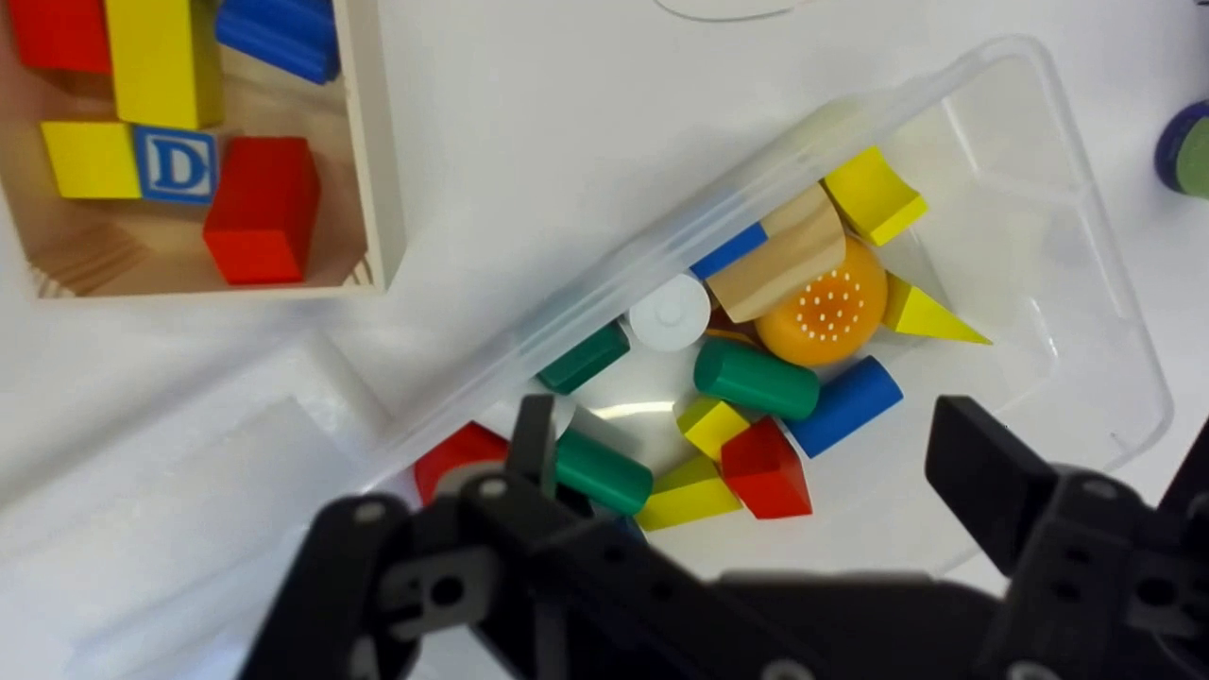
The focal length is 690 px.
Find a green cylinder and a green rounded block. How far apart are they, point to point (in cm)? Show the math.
Green cylinder: pixel (593, 468), depth ≈ 36.9 cm
Green rounded block: pixel (740, 376), depth ≈ 35.7 cm
Difference across the image ≈ 9.1 cm
Depth difference = 36.9 - 35.7 = 1.2 cm
Distance = sqrt(difference across the image^2 + depth difference^2) = sqrt(9.1^2 + 1.2^2) = 9.2 cm
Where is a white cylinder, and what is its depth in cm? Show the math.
Pixel: (669, 317)
Opposite edges: (639, 341), (706, 293)
Size in pixels = sqrt((706 - 639)^2 + (341 - 293)^2) = 82 px
Physical size ≈ 3.7 cm
Distance = focal length * physical size / size in pixels = 690 * 3.7 / 82 = 31.1 cm
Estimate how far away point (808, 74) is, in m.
0.331
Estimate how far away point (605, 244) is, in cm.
35.2
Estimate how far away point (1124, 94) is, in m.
0.358
